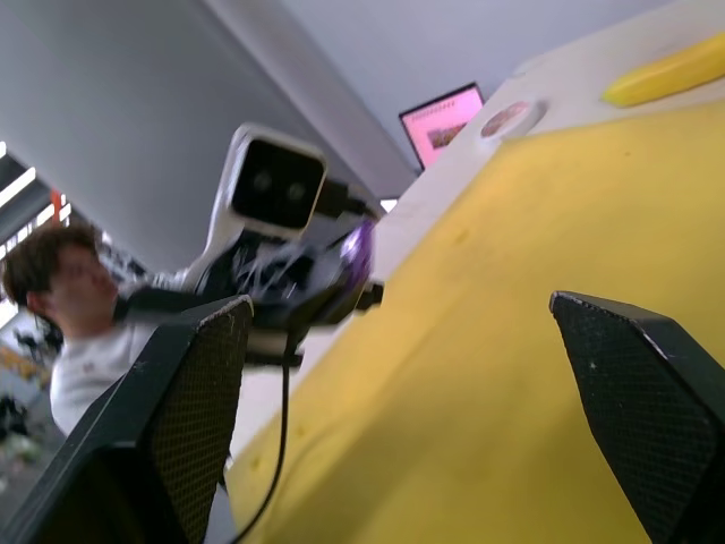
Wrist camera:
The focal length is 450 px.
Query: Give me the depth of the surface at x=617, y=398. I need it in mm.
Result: Looks like 78 mm.
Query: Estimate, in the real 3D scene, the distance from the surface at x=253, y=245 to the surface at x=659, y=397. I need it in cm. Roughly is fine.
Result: 17 cm
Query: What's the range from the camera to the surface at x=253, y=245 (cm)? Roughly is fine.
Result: Around 21 cm.
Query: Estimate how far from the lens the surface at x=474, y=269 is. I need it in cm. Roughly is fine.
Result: Depth: 43 cm.
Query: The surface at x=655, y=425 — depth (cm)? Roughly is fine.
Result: It's about 7 cm away.
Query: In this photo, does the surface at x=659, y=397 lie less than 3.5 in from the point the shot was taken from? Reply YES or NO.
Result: YES
